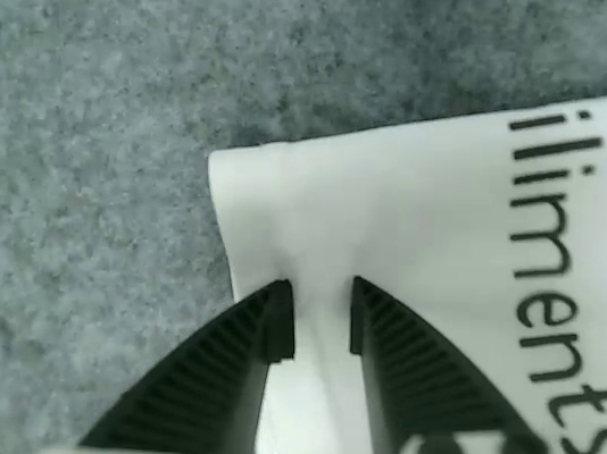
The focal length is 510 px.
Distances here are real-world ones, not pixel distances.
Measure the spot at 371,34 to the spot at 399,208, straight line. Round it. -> Somewhere around 4 cm.
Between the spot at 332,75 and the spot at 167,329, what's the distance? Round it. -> 8 cm
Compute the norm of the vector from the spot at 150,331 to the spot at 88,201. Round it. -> Close to 4 cm.
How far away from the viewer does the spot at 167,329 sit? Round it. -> 13 cm.
